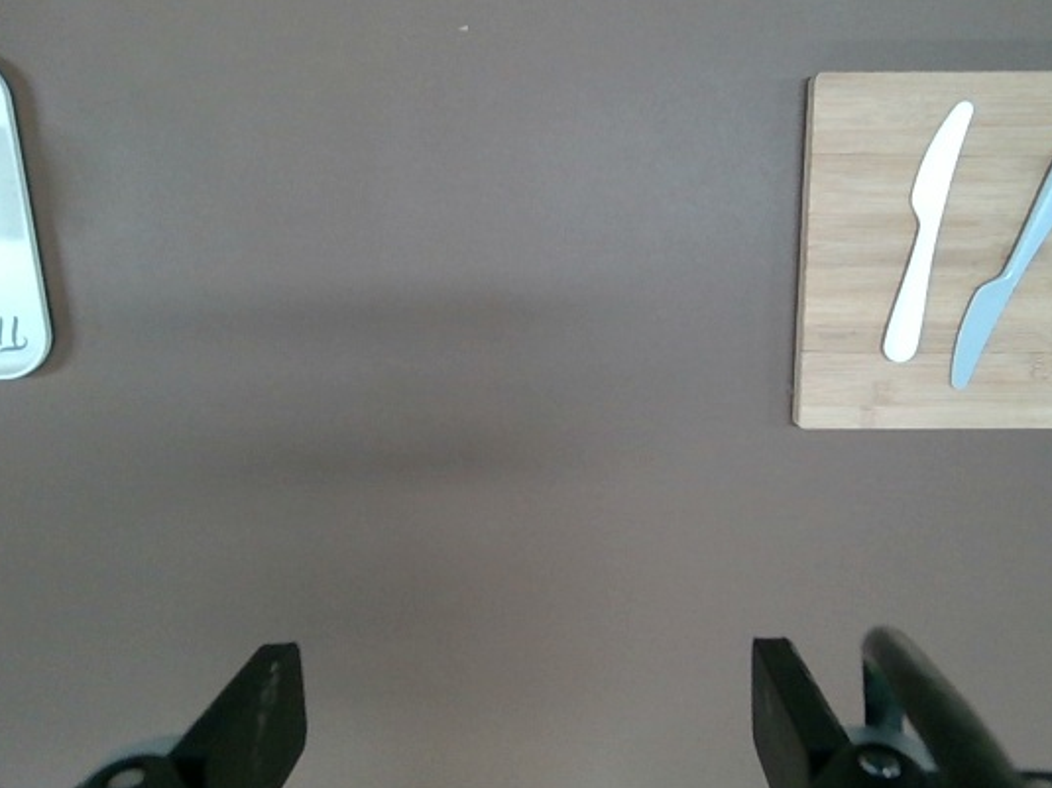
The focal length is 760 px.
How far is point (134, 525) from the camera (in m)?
0.56
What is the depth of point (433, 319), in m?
0.53
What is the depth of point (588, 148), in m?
0.51
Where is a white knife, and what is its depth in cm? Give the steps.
Location: (936, 169)
Opposite edges: (893, 361), (952, 108)
Apparent span = √((952 − 893)² + (361 − 108)²) = 260 px
Actual span ≈ 16.8 cm
Distance = focal length × actual span ÷ apparent span = 760 × 16.8 ÷ 260 = 49.1 cm
